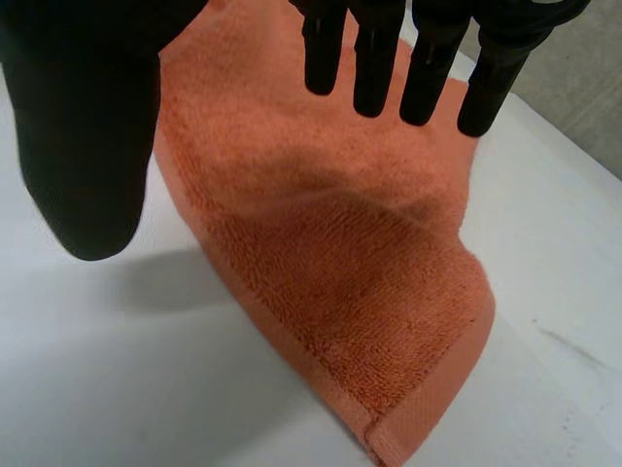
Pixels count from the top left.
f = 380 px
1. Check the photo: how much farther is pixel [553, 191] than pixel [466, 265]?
6.7 inches
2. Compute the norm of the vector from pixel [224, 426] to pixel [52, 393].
2.3 inches
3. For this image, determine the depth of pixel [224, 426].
5.3 inches
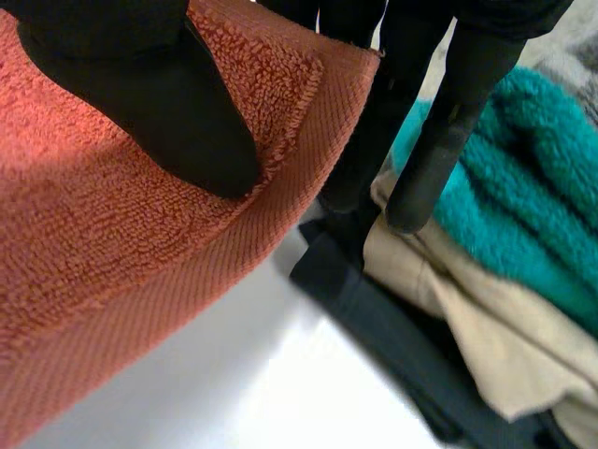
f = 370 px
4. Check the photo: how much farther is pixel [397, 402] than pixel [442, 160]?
2.5 inches
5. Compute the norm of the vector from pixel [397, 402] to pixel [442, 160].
5.0 inches
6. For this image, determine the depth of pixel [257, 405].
5.5 inches
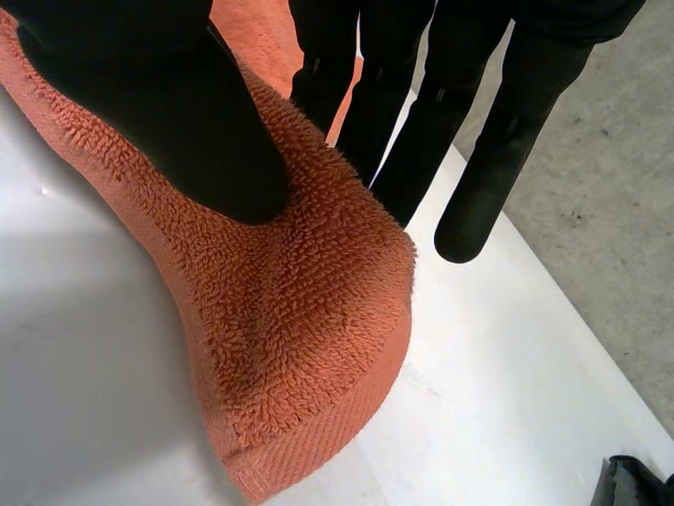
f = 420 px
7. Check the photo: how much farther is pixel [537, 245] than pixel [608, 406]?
8.1 inches
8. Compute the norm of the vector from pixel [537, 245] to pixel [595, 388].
9.9 inches
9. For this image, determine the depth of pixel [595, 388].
16.3 inches
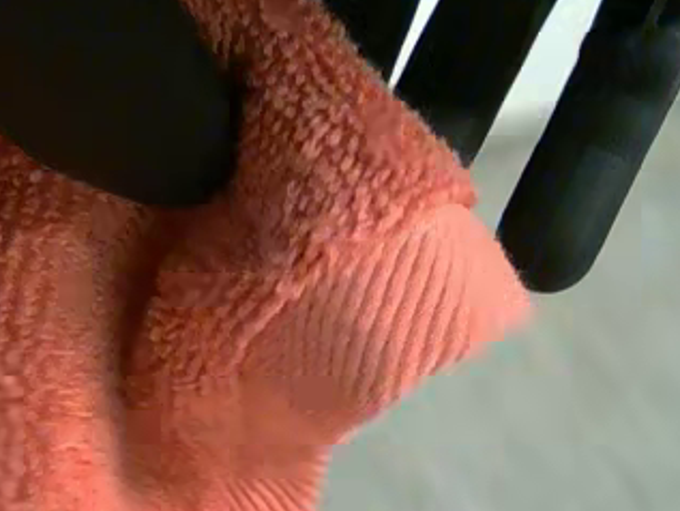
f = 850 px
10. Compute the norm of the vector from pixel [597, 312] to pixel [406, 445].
7.5 inches
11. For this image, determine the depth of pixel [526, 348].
27.3 inches
